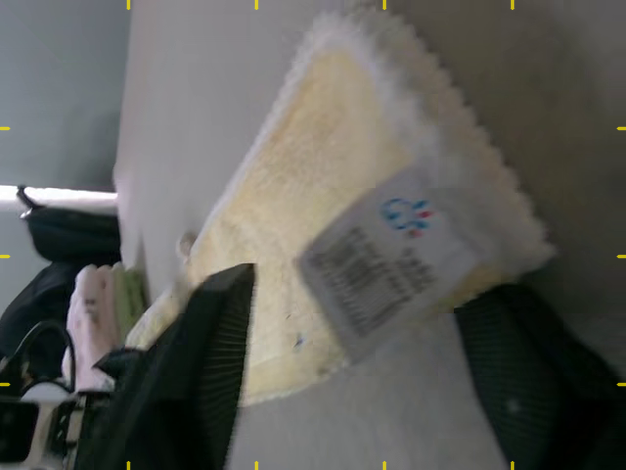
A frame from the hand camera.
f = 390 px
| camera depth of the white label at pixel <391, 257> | 85 mm |
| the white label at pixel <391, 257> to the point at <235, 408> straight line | 45 mm |
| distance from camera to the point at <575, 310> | 76 mm |
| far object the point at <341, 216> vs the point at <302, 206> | the point at <302, 206> |
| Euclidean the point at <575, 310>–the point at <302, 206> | 93 mm |
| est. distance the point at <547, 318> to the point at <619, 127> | 38 mm |
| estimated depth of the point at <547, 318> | 70 mm |
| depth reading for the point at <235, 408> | 78 mm |
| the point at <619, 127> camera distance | 71 mm |
